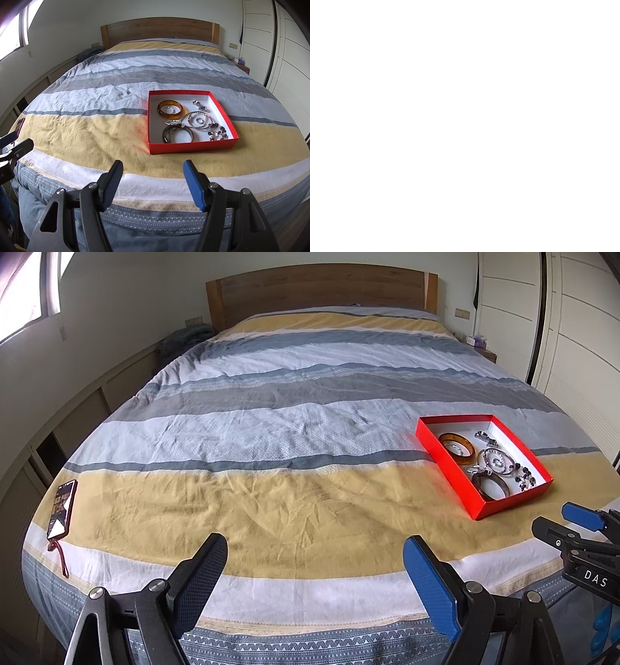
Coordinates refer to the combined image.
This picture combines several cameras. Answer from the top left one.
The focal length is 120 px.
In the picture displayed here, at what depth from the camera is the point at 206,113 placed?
31.7cm

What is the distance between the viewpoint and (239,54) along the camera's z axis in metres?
1.346

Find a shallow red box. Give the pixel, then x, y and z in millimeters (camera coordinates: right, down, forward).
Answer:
(192, 147), at (76, 34, 226)

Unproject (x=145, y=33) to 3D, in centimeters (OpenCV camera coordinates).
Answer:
(-12.8, -145.1, 133.7)

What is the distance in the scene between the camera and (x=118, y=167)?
0.328 feet

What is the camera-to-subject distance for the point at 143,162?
0.766 ft

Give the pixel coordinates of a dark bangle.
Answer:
(178, 134)

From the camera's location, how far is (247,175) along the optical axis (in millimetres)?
185

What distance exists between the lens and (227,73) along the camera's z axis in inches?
23.53

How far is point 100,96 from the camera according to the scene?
1.384ft

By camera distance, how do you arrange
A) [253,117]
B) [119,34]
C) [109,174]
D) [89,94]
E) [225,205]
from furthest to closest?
[119,34] > [89,94] > [253,117] > [109,174] > [225,205]

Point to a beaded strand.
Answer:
[218, 134]

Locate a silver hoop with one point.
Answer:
[199, 121]

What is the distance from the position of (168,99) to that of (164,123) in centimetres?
11.1

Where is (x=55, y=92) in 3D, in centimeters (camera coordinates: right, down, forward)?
(-59.6, -23.1, 51.6)

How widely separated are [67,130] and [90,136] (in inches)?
4.37

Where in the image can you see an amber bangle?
(170,110)

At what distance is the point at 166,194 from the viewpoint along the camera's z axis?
0.181 m

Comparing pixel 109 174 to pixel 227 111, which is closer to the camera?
pixel 109 174

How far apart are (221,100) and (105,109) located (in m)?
0.400

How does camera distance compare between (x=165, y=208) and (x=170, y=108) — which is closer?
(x=165, y=208)

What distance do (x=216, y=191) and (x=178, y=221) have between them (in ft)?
0.443
